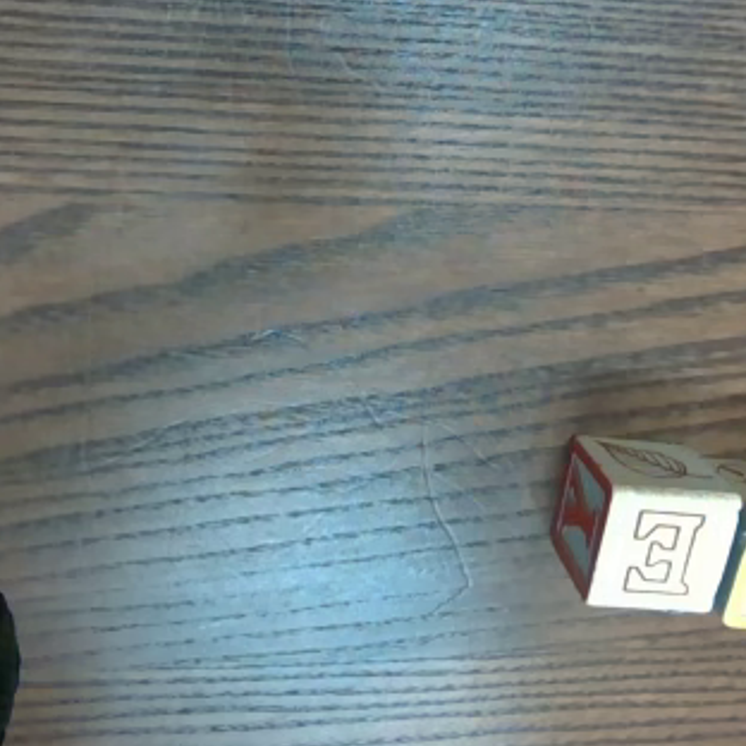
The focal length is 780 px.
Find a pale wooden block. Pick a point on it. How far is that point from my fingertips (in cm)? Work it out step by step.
Where the fingertips would meet: at (392, 635), depth: about 9.5 cm
Pale wooden block: at (644, 527), depth: about 16.8 cm
Forward = object depth - fingertip depth = 16.8 - 9.5 = 7.3 cm
Right of the fingertips: about 5.4 cm
Down from the fingertips: about 0.2 cm
Distance = sqrt(forward^2 + right^2 + down^2) = sqrt(7.3^2 + 5.4^2 + 0.2^2) = 9.1 cm
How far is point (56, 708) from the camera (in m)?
0.203
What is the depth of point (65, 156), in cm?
16.2
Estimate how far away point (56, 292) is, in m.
0.170
